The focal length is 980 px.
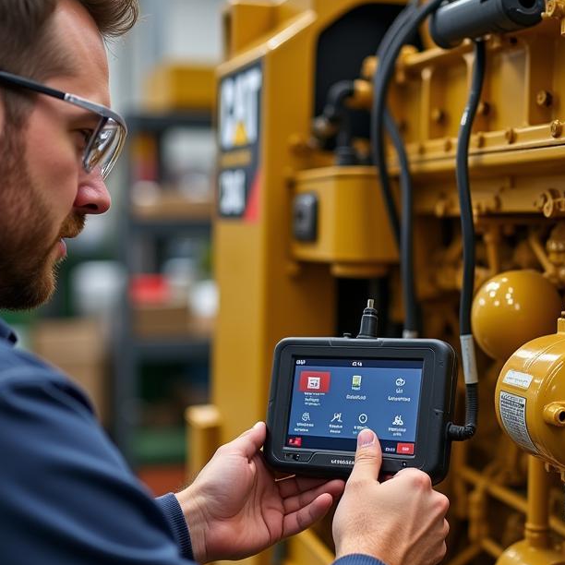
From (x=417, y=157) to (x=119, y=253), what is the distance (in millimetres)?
3575

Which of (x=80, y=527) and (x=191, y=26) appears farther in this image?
(x=191, y=26)

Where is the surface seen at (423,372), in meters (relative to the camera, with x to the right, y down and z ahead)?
(0.19, 0.12, 1.29)

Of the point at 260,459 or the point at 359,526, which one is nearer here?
the point at 359,526

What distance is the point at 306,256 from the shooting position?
2.29m

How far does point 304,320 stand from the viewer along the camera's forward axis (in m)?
2.42

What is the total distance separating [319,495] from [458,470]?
0.86 m

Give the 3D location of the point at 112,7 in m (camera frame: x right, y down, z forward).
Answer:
(-0.19, -0.31, 1.11)

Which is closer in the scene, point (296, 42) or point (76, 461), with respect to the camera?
point (76, 461)

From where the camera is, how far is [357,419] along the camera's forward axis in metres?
1.32

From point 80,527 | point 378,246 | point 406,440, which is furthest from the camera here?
point 378,246

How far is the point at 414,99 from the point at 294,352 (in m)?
0.79

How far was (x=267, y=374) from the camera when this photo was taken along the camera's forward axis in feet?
7.90

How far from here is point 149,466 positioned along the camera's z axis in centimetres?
514

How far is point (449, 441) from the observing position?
124 cm

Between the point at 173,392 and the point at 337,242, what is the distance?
3.90 m

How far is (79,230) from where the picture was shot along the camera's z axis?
124cm

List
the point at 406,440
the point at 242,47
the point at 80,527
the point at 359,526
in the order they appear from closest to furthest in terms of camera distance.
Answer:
the point at 80,527 → the point at 359,526 → the point at 406,440 → the point at 242,47

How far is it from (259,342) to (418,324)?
1.81ft

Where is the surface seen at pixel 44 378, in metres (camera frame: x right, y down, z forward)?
(-0.20, 0.08, 0.80)

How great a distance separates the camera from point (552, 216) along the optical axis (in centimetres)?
154

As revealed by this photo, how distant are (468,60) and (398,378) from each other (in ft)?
2.32

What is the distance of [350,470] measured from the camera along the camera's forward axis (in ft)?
4.19
